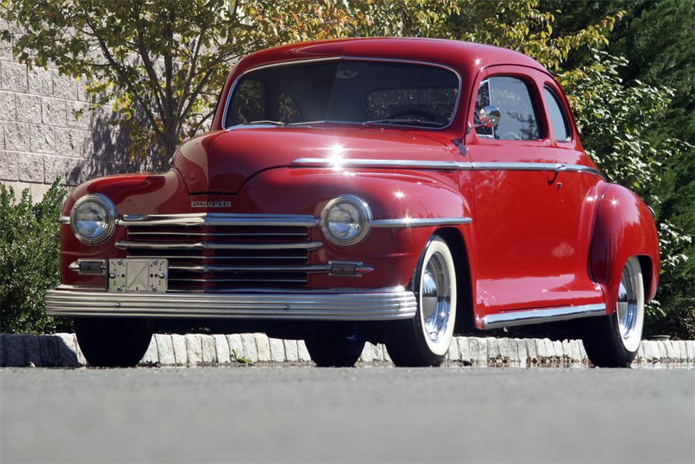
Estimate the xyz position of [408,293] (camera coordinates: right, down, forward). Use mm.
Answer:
(304, 306, 11086)

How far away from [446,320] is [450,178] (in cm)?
101

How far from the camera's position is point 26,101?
77.0 ft

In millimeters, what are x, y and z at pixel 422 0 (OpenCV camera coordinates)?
(825, -2533, 24234)

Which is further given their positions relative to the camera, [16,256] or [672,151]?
[672,151]

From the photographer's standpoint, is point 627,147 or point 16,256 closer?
point 16,256

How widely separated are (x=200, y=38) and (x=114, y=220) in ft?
26.8

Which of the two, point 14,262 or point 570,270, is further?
point 14,262

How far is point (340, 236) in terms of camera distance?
36.9 ft

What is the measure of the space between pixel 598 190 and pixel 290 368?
4.48 metres

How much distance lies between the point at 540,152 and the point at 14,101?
973cm

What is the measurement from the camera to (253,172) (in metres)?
11.7

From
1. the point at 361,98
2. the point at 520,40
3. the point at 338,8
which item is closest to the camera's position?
the point at 361,98

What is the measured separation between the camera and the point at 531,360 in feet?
69.2

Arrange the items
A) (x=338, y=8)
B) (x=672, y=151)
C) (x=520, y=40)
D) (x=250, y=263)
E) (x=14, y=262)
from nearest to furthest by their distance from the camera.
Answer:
(x=250, y=263), (x=14, y=262), (x=338, y=8), (x=520, y=40), (x=672, y=151)

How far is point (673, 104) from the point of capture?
3544 cm

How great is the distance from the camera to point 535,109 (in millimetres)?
15414

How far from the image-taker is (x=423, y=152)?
1260 cm

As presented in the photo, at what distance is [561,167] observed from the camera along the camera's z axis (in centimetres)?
1505

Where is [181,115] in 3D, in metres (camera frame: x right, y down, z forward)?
(-1.63, -1.13, 21.66)

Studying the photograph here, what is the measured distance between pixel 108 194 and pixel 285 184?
4.48ft

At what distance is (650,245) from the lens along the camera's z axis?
1647cm

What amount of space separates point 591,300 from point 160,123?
9993mm
